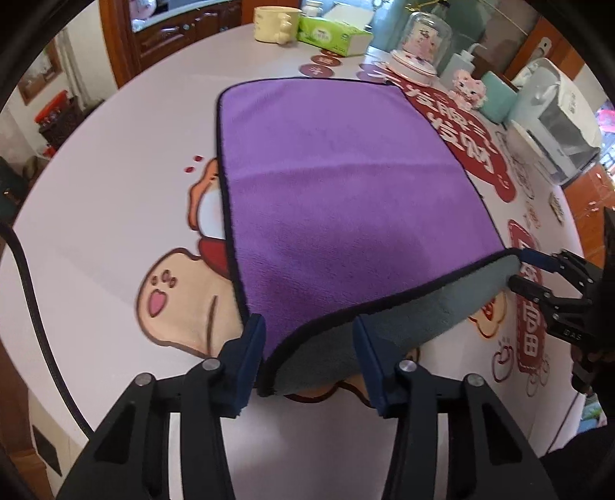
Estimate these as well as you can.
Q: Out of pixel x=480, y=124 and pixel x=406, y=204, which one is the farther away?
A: pixel x=480, y=124
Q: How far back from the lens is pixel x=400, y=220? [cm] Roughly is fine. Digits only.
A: 19
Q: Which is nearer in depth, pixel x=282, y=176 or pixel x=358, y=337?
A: pixel x=358, y=337
